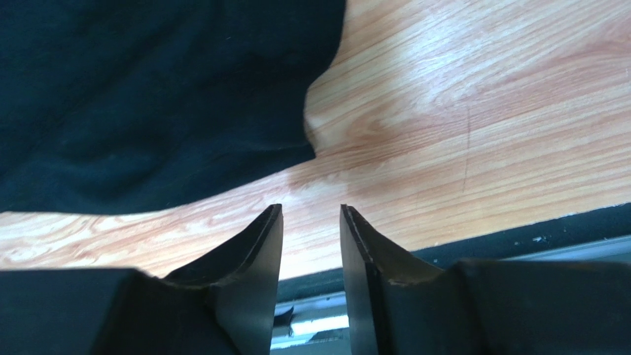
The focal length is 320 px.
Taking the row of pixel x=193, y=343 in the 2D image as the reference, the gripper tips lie above it.
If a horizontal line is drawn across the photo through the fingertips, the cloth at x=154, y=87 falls above it.
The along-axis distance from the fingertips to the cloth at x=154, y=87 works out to 0.04 meters.
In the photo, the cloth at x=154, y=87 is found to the left of the gripper.
